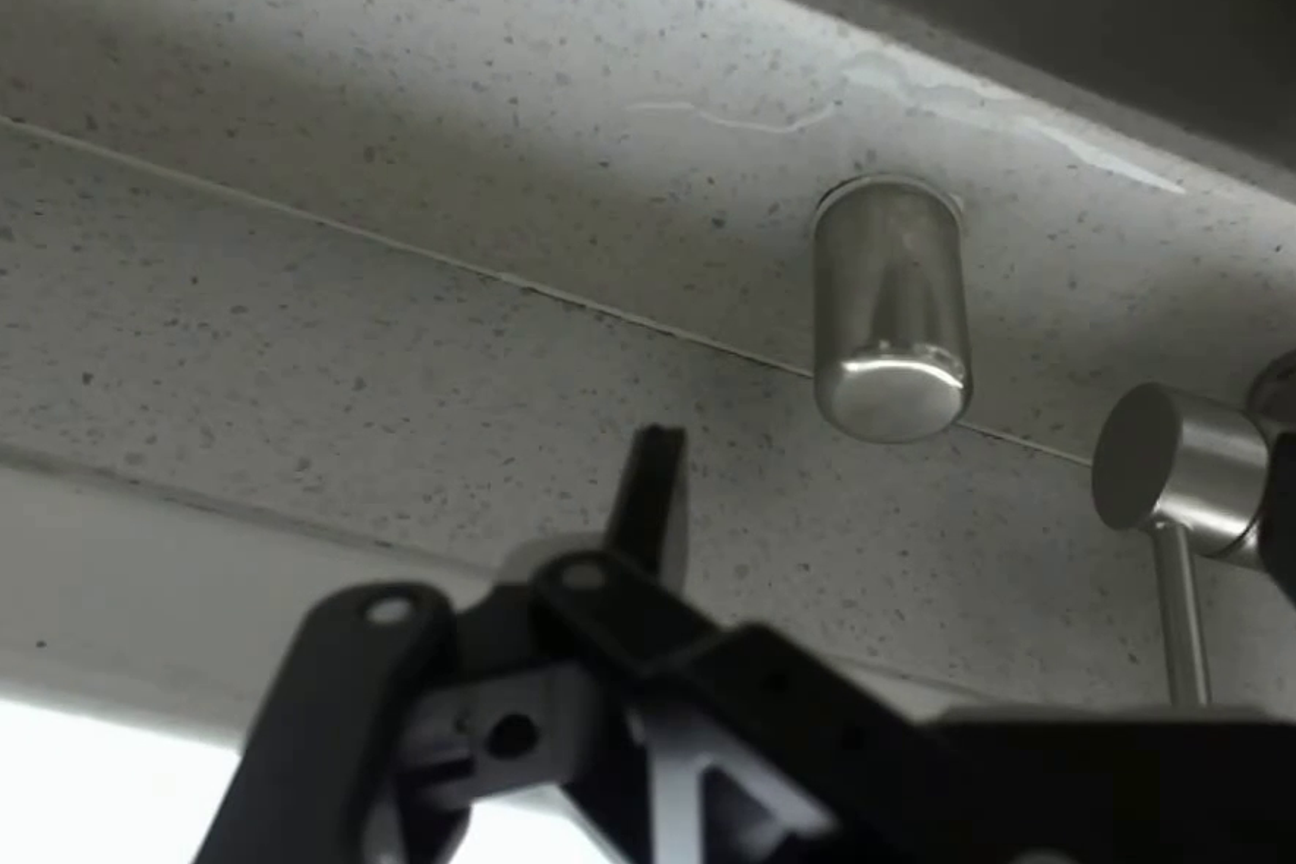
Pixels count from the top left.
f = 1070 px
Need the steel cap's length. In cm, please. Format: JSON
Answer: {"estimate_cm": 8}
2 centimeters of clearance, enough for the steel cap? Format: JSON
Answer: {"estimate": false}
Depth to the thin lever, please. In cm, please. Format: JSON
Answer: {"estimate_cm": 28}
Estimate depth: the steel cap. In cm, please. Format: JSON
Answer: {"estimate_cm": 28}
